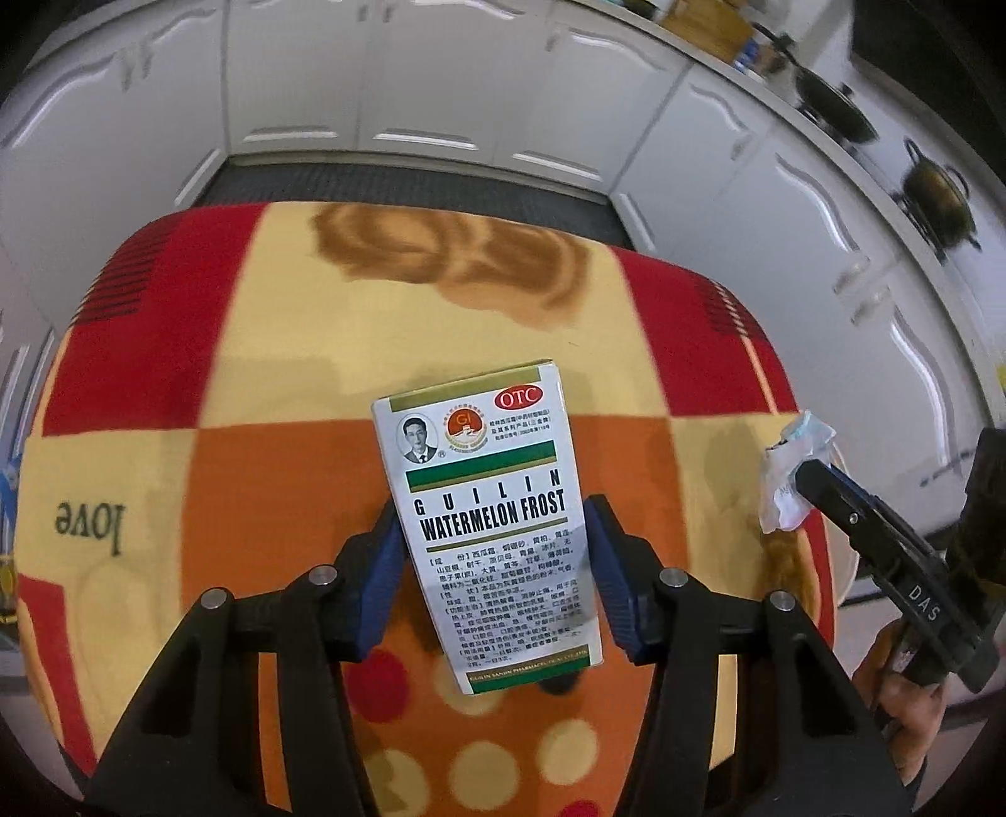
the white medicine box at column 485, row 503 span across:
2.0 in
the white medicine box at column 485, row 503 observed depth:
4.1 in
